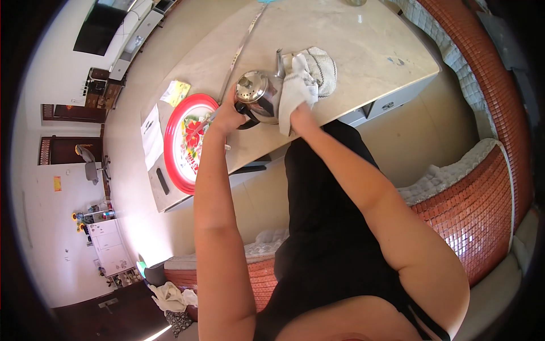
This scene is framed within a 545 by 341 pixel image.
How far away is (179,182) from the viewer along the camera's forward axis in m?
0.657

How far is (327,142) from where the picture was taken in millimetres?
364

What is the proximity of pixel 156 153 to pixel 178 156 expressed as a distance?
8.93 inches

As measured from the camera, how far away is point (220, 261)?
0.779 feet

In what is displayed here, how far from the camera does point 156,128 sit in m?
0.756

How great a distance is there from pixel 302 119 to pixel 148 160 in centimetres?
90.7

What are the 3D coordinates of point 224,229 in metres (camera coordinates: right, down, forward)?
(-0.093, 0.103, 0.276)

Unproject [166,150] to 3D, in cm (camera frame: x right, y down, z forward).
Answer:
(-51.1, -8.6, 67.5)

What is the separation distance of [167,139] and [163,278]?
3.612ft

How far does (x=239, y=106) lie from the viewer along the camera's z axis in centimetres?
39.4

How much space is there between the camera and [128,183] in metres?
1.934

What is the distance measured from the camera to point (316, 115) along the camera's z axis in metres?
0.461

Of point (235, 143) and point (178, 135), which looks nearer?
point (235, 143)

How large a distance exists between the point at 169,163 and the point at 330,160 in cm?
67.8

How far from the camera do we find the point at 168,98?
1.976 feet

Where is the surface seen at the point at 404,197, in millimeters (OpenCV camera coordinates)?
(435, 96, 485)

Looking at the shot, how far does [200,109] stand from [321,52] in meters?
0.489

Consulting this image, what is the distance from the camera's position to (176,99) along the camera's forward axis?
0.618 m

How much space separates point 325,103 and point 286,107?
13.5 cm
